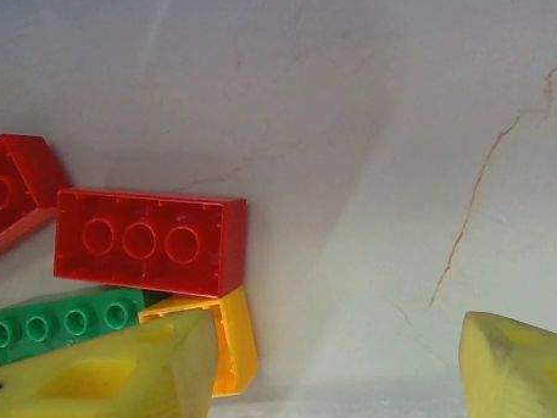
Say whether the arm needs to shift left or right to align with the thin brown crack at [549, 88].

right

In the camera's picture, would you move the gripper up or down to point at the thin brown crack at [549, 88]?

up

How far away from the viewer does the thin brown crack at [549, 88] sit in mm? No need to be exact. Spell it out.

one hundred fifty-eight millimetres

